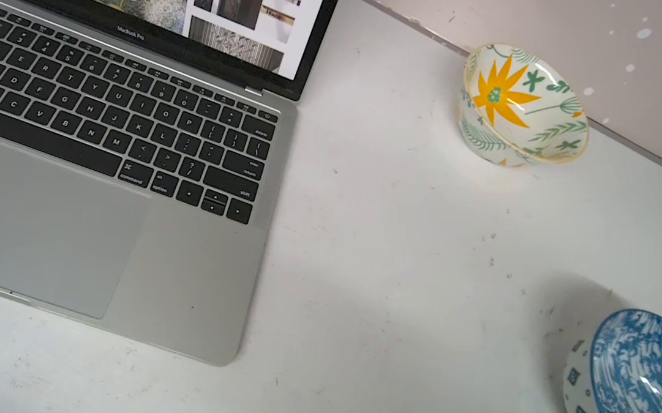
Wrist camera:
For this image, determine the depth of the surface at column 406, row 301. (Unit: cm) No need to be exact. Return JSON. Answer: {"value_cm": 33}
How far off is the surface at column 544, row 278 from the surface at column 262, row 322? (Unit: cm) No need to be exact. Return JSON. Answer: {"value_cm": 26}
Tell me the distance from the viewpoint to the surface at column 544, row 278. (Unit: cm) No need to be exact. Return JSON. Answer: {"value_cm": 39}
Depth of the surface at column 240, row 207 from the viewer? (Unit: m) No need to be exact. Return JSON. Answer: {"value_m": 0.30}
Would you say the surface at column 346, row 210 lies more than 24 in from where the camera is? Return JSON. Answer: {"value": false}
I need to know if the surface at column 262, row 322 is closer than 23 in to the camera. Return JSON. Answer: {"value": true}
